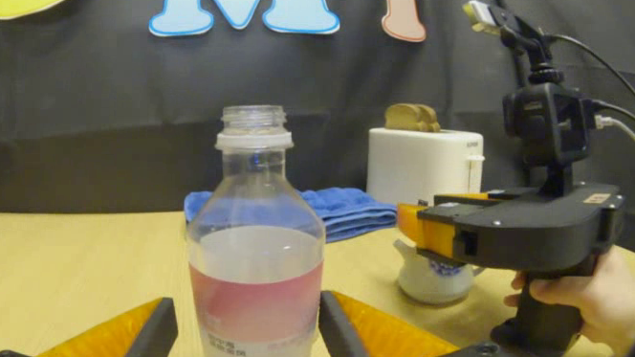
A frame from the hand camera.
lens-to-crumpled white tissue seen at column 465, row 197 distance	No crumpled white tissue in view
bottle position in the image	column 255, row 266
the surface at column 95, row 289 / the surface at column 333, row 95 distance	20.7 inches
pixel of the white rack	Can't see any white rack
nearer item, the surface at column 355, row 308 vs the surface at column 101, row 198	The surface at column 355, row 308
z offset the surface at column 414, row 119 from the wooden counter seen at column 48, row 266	9.4 inches
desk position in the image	column 10, row 277
